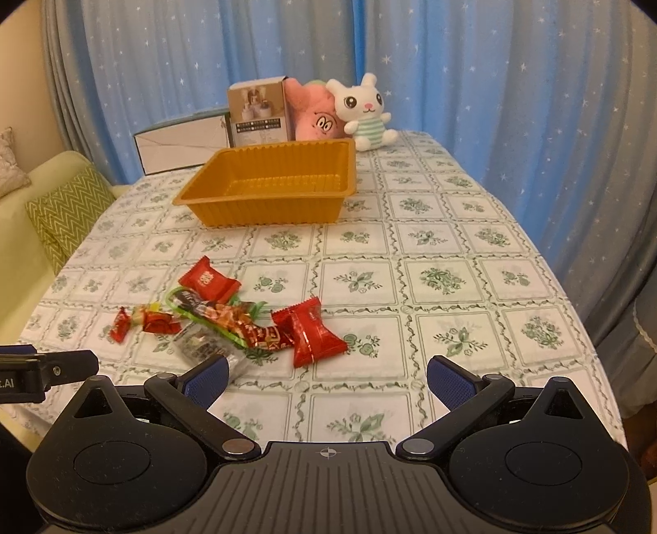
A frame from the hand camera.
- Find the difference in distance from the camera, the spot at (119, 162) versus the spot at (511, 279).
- 87 centimetres
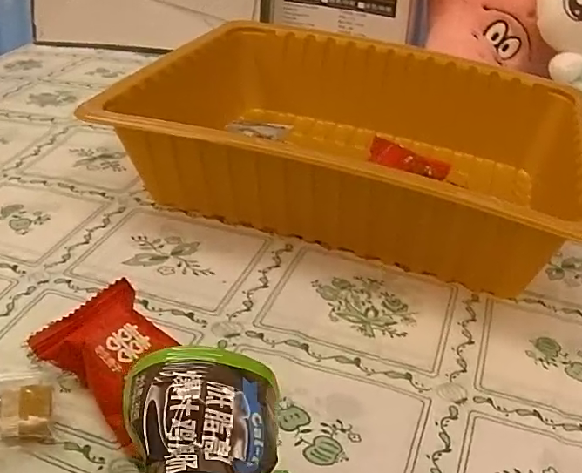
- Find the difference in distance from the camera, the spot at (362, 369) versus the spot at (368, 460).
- 4 centimetres
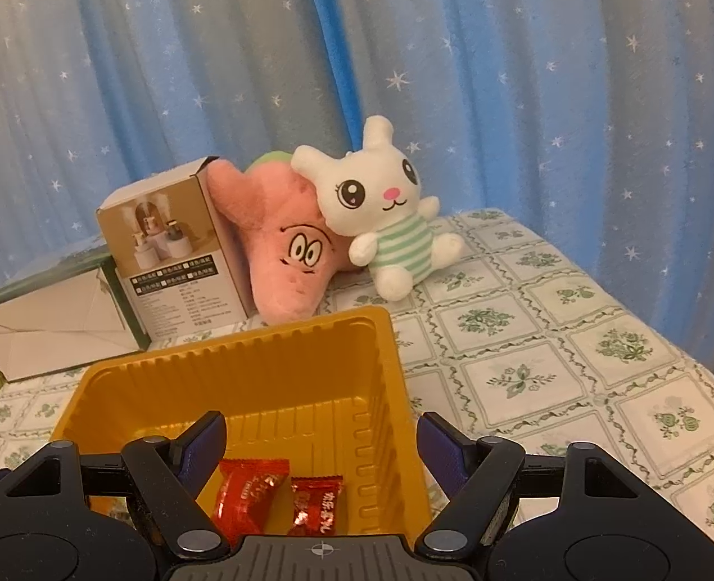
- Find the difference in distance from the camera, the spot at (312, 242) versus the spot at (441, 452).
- 35 centimetres
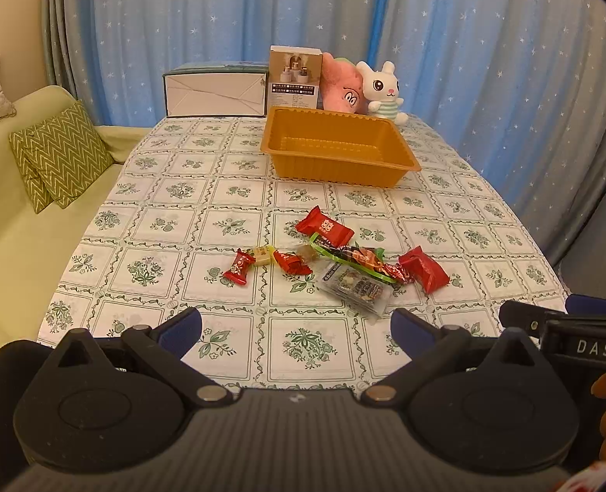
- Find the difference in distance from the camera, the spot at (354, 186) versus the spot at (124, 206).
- 10 centimetres
